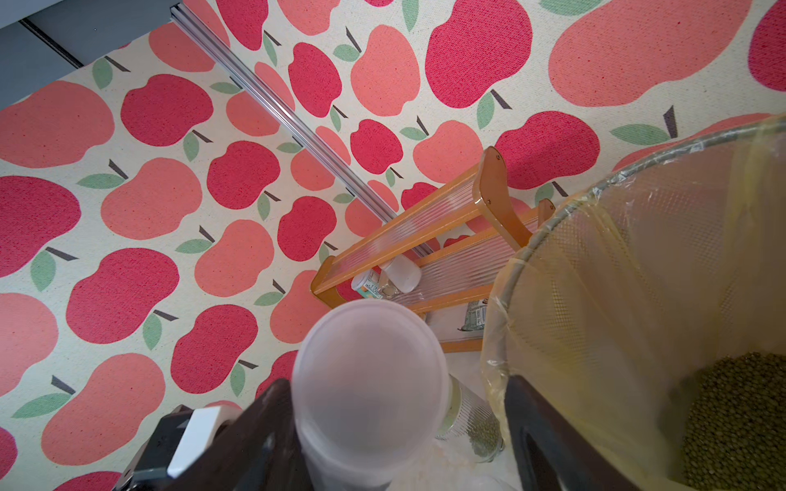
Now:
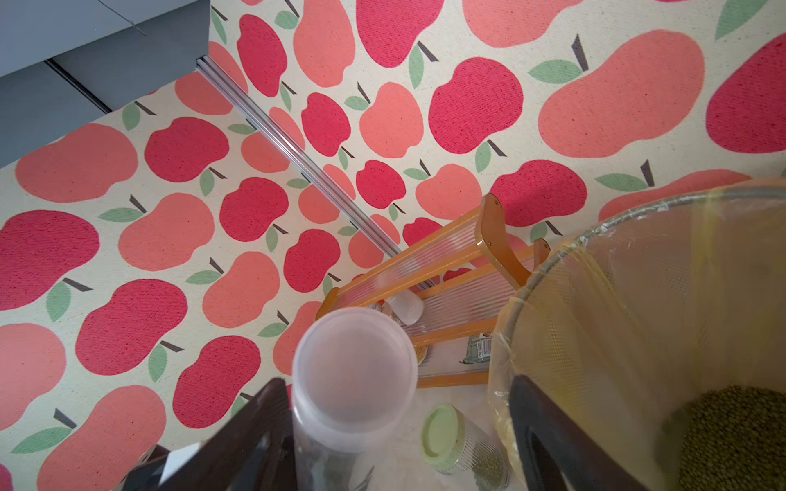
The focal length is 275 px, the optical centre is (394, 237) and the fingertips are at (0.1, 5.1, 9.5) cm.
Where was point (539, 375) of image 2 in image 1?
[539, 342]
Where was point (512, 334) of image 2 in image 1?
[510, 299]
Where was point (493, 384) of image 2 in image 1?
[487, 352]
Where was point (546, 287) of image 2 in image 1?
[550, 247]
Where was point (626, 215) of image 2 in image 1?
[650, 159]
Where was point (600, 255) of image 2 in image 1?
[615, 209]
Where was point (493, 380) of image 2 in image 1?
[487, 347]
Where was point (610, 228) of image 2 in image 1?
[630, 176]
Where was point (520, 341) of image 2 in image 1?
[519, 306]
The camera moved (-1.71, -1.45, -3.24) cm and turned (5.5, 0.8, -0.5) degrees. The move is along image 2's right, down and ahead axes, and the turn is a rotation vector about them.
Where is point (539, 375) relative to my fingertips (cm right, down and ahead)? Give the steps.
Match in image 1: (539, 342)
Lens distortion: small
With the camera's turn undone = (539, 342) rotated by (-5.5, -0.8, 0.5) degrees = (539, 374)
Shift in y = 374 − 375 = -1 px, too small to triangulate
Depth ≈ 25.3 cm
Right of the camera ≈ 13.3 cm
Down from the camera ≈ 11.9 cm
Offset = (right, down, depth) − fingertips = (13.3, 11.9, 25.3) − (0.1, 5.1, 9.5) = (13.2, 6.8, 15.8) cm
Between the fingers? no
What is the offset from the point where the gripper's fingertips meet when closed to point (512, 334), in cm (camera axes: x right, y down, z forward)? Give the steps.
Match in image 1: (510, 299)
Lens distortion: small
With the camera's turn undone = (510, 299) rotated by (-5.5, -0.8, 0.5) degrees = (508, 328)
Shift in y = 328 − 334 = -6 px, too small to triangulate
Depth ≈ 25.9 cm
Right of the camera ≈ 11.1 cm
Down from the camera ≈ 8.6 cm
Offset = (right, down, depth) − fingertips = (11.1, 8.6, 25.9) − (0.1, 5.1, 9.5) = (11.0, 3.5, 16.4) cm
Between the fingers? no
